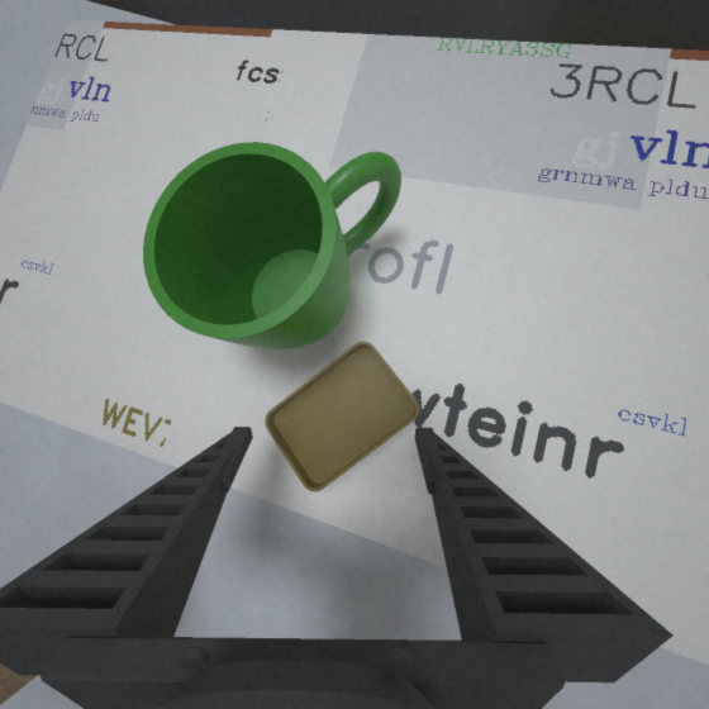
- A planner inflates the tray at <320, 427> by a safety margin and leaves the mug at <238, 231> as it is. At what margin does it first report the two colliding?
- ~0.5 inches.
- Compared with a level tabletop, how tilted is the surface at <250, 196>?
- ~87°.
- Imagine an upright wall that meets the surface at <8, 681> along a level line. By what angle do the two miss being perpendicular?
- ~90°.
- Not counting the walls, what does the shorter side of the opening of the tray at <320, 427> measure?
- ~1.8 inches.
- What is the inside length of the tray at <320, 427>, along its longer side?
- ~2.7 inches.
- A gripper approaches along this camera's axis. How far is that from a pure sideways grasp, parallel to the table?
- ~79°.
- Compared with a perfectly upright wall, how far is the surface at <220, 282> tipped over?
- ~7°.
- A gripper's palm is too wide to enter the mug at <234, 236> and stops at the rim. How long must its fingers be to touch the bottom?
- ~2.4 inches.
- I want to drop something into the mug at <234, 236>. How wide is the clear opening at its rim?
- ~2.6 inches.
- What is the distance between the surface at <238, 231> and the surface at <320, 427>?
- ~4.3 inches.
